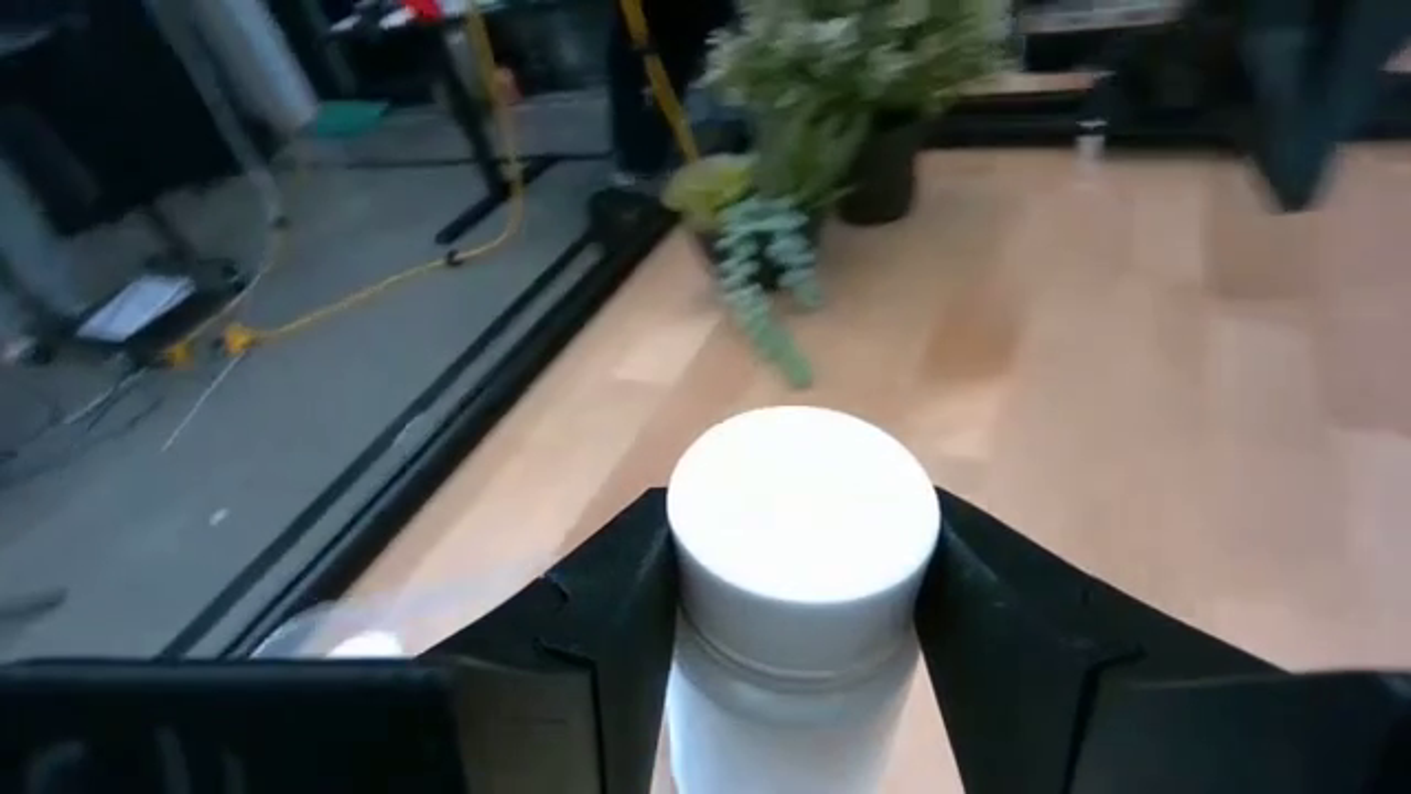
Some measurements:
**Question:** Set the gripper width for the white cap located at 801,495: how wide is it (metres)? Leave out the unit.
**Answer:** 0.032

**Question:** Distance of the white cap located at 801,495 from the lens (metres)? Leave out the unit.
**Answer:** 0.094

